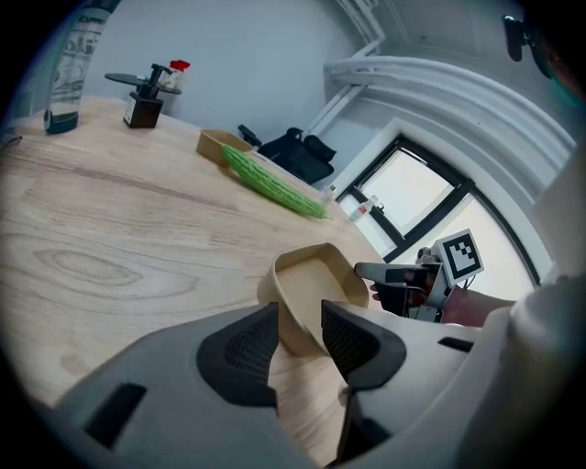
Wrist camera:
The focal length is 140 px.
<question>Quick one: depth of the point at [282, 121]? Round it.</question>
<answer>62 inches.</answer>
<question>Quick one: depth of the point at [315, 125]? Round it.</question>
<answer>57 inches.</answer>
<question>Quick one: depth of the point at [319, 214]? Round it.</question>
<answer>14 inches.</answer>
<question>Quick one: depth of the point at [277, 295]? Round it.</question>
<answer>5 inches.</answer>
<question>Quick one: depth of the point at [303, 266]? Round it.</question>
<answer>8 inches.</answer>
